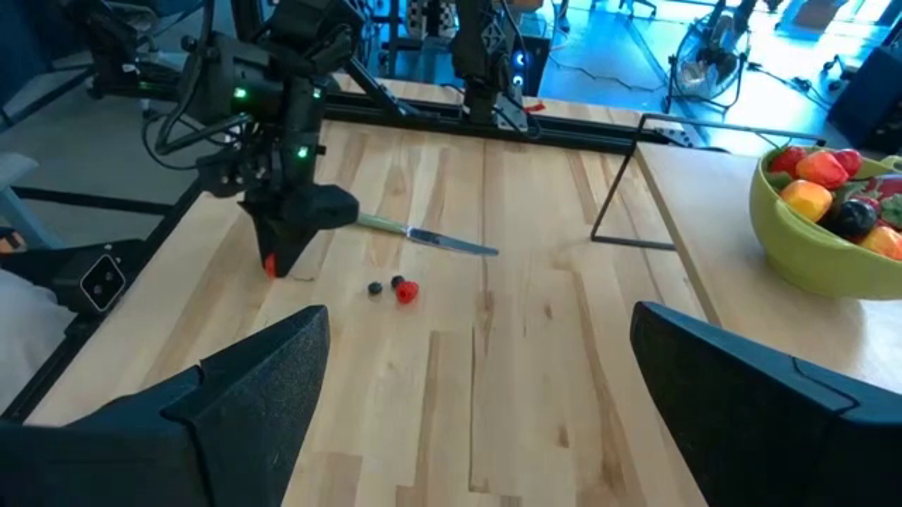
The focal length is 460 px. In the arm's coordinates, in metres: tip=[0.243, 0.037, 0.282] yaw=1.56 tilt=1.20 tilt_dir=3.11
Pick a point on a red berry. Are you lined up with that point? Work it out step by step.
Red berry: pixel (409, 289)
Spot straight below the gripper: below the picture
Gap right in the picture ≈ -0.037 m
Gap up in the picture ≈ 0.273 m
Picture right, in the arm's axes = (cos(yaw), sin(yaw)) = (cos(1.56), sin(1.56)) = (0.011, 1.000)
Picture up, in the arm's axes = (-sin(yaw), cos(yaw)) = (-1.000, 0.011)
Move = gap right × picture right + gap up × picture up = -0.037 × (0.011, 1.000) + 0.273 × (-1.000, 0.011) = (-0.273, -0.034) m
New position = tip + move = (0.243, 0.037) + (-0.273, -0.034) = (-0.030, 0.003) m
Length of the move = √((-0.273)² + (-0.034)²) = 0.275 m
Lined up (within 0.02 m)? 0.275 ≥ 0.02, so no
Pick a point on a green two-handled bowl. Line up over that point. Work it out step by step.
Green two-handled bowl: pixel (837, 269)
Spot straight below the gripper: below the picture
Gap right in the picture ≈ 0.253 m
Gap up in the picture ≈ 0.146 m
Picture right, in the arm's axes = (cos(yaw), sin(yaw)) = (cos(1.56), sin(1.56)) = (0.011, 1.000)
Picture up, in the arm's axes = (-sin(yaw), cos(yaw)) = (-1.000, 0.011)
Move = gap right × picture right + gap up × picture up = 0.253 × (0.011, 1.000) + 0.146 × (-1.000, 0.011) = (-0.143, 0.255) m
New position = tip + move = (0.243, 0.037) + (-0.143, 0.255) = (0.100, 0.292) m
Length of the move = √((-0.143)² + 0.255²) = 0.292 m
Already lined up (within 0.02 m)? 0.292 ≥ 0.02, so no
